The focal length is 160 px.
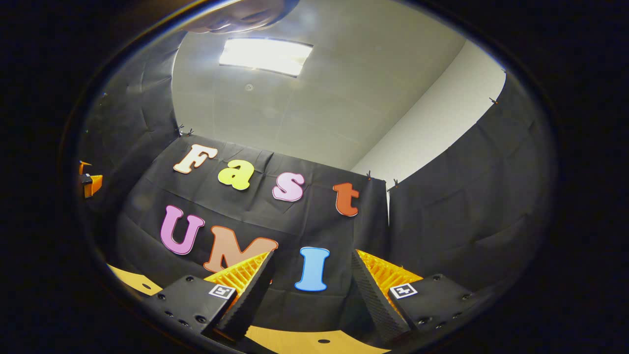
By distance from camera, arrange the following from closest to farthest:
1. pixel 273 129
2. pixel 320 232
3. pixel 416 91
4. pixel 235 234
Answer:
1. pixel 235 234
2. pixel 320 232
3. pixel 416 91
4. pixel 273 129

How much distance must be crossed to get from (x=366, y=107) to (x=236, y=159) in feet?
7.326

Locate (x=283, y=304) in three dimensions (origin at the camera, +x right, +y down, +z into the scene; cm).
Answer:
(-13.6, 63.0, 61.2)

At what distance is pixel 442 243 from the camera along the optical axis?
2.099 feet

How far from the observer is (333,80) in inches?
71.64

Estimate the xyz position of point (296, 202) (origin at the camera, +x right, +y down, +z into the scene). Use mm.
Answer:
(-87, 73, 1005)

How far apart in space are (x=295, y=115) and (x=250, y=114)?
0.792m

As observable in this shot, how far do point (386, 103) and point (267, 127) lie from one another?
2135 millimetres

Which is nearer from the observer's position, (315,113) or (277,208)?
(277,208)

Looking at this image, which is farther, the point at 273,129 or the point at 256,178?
the point at 273,129

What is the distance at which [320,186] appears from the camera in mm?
1154

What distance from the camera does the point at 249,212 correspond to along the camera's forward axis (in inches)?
34.01

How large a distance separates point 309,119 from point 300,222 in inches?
89.51

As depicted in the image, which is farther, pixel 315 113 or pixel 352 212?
pixel 315 113

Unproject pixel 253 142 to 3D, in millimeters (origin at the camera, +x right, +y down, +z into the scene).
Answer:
(-1159, -1151, 3010)

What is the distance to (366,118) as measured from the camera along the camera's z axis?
2410 millimetres

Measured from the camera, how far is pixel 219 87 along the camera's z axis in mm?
1792

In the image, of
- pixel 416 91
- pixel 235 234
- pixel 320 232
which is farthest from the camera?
pixel 416 91

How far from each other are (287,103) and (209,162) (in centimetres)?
186.8

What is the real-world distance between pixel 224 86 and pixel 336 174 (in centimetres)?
242.9

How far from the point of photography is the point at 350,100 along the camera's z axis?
2.124m

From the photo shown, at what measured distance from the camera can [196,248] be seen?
63.4 cm

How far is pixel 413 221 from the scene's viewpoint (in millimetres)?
949
